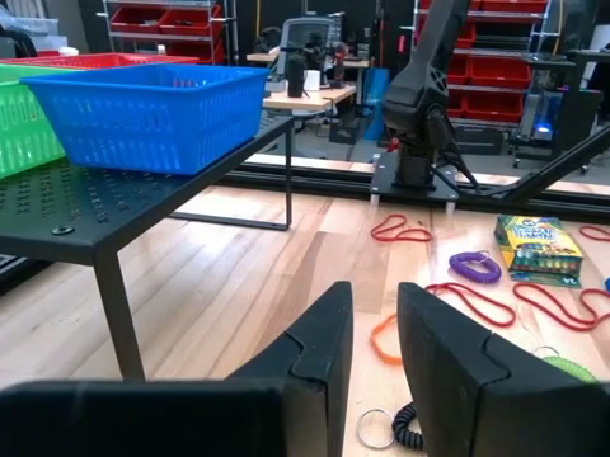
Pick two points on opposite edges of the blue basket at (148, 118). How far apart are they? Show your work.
Physical size ~ 14.9 cm
Edge pixels: (50, 119), (259, 119)
Size in the image = 259 - 50 = 209 px
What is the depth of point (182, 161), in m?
0.26
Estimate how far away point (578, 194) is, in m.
0.60
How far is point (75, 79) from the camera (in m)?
0.28
